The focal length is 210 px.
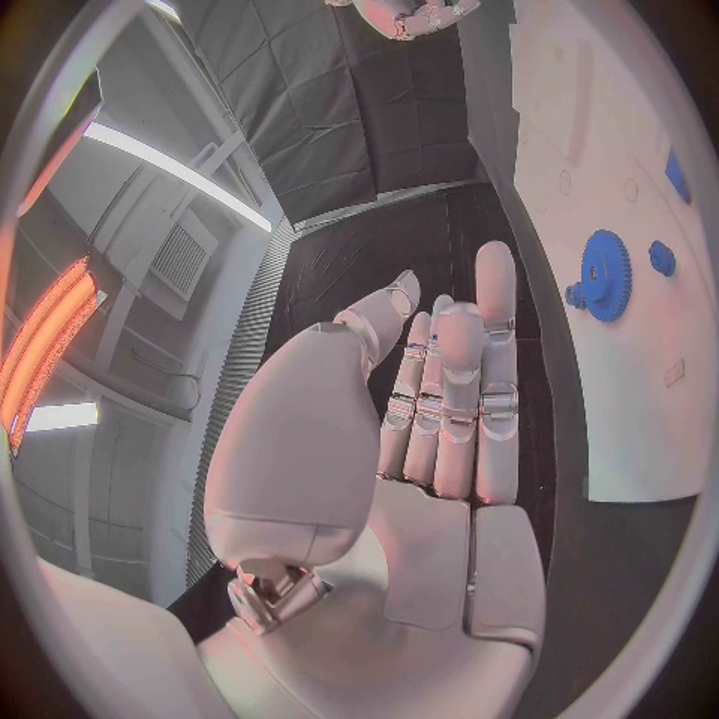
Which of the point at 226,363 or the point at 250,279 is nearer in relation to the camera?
the point at 226,363

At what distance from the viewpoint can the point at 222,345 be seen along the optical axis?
1243mm

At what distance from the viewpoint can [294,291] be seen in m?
1.147

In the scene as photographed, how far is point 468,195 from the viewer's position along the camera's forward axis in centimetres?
86.6

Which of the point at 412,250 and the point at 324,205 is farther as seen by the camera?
the point at 324,205

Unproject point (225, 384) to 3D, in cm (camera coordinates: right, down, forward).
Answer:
(-86.2, 11.7, 109.9)

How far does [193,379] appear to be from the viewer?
3.950 ft

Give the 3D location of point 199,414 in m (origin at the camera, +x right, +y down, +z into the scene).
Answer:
(-1.091, 0.285, 1.084)

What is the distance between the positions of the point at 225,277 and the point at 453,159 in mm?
1953

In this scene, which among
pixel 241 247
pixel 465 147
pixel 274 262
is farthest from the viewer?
pixel 241 247

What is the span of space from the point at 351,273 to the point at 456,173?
78.5cm

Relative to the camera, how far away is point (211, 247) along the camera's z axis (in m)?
1.532

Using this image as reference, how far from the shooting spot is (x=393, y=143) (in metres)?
0.836

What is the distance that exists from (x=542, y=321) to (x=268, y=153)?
4.550 ft

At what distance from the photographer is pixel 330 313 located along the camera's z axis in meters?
0.959

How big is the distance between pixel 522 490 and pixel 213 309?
2155 millimetres

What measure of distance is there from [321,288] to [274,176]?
699 mm

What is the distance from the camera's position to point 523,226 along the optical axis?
0.794 ft

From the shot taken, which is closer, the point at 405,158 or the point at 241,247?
the point at 405,158

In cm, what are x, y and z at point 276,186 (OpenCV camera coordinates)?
(-56.3, -90.5, 106.5)

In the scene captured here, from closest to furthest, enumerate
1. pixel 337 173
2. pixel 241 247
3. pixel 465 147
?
pixel 465 147, pixel 337 173, pixel 241 247

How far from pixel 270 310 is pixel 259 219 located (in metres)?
0.944

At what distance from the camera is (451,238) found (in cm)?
81.9
